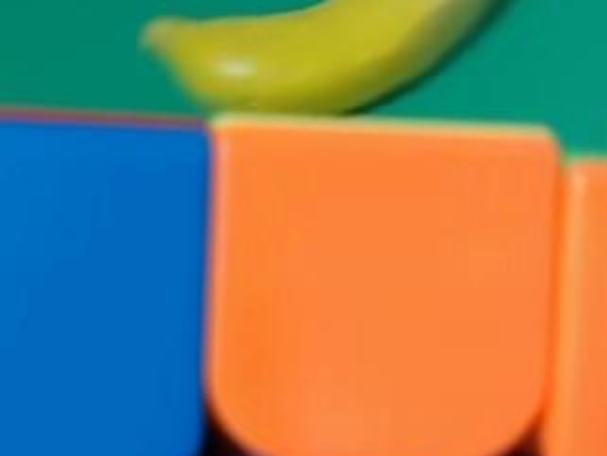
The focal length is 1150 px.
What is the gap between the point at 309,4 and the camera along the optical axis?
0.430 meters

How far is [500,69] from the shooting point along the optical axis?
417mm

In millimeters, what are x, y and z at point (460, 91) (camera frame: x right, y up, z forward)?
(55, 48, 413)

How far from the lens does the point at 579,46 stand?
16.59 inches

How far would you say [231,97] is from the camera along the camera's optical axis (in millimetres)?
388

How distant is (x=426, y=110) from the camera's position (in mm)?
410

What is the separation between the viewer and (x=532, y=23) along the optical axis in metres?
0.426

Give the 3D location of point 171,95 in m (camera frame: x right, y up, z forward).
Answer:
(-0.048, 0.048, 0.413)

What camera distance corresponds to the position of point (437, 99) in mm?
412

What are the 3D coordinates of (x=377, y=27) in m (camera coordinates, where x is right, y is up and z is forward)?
(0.024, 0.067, 0.391)

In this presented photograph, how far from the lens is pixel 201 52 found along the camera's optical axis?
0.388m

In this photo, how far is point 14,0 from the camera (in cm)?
43.3
